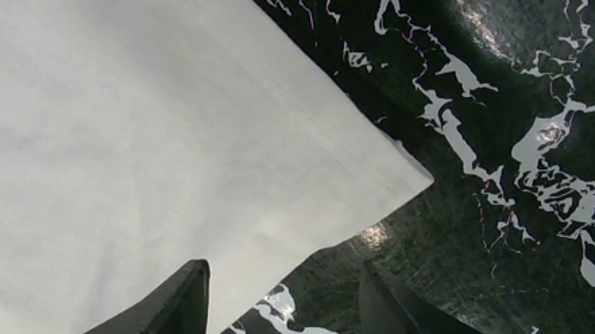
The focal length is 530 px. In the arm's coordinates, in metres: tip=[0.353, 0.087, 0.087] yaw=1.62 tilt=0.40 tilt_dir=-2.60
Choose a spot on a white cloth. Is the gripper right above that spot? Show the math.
White cloth: pixel (87, 116)
Spot straight below the gripper: (317, 170)
Gap right in the image ≈ -0.098 m
Gap up in the image ≈ 0.014 m
Image right, in the arm's axes = (cos(yaw), sin(yaw)) = (cos(1.62), sin(1.62)) = (-0.049, 0.999)
Image up, in the arm's axes = (-sin(yaw), cos(yaw)) = (-0.999, -0.049)
Move = gap right × image right + gap up × image up = -0.098 × (-0.049, 0.999) + 0.014 × (-0.999, -0.049) = (-0.009, -0.099) m
Target = tip + move = (0.353, 0.087) + (-0.009, -0.099) = (0.344, -0.012) m
Distance to move = √((-0.009)² + (-0.099)²) = 0.099 m
Lined up (within 0.02 m)? 0.099 ≥ 0.02, so no
